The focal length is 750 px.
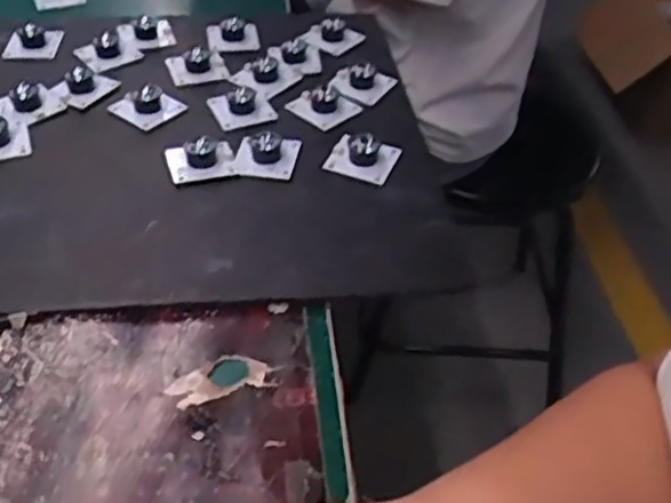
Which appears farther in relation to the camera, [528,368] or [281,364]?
[528,368]

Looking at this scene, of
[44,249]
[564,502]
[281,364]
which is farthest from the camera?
[44,249]

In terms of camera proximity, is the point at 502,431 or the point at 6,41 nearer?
the point at 6,41

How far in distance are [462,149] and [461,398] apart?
48.2 centimetres

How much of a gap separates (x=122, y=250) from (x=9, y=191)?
0.316 feet

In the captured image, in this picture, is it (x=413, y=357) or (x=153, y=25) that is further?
(x=413, y=357)

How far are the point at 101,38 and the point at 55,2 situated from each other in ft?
0.405

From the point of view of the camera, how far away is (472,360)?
122.9cm

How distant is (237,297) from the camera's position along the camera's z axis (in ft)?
1.403

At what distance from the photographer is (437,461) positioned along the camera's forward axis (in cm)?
130.9

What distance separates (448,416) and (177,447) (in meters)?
0.979

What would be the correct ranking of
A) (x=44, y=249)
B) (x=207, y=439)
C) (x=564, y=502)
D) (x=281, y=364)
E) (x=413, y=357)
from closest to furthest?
(x=564, y=502), (x=207, y=439), (x=281, y=364), (x=44, y=249), (x=413, y=357)

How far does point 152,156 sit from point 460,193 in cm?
56.6

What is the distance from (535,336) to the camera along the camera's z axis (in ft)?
3.990

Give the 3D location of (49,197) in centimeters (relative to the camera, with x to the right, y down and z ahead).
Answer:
(-18.6, -3.5, 48.2)

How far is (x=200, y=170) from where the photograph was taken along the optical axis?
500 millimetres

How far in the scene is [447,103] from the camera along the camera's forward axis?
89.7 centimetres

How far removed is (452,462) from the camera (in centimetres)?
132.4

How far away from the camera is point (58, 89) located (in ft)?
1.866

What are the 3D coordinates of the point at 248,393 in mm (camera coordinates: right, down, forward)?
(-45, 74, 389)

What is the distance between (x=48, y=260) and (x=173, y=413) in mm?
136

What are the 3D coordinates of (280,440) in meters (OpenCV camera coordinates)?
(-0.027, 0.093, 0.370)

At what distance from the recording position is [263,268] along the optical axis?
0.441 meters
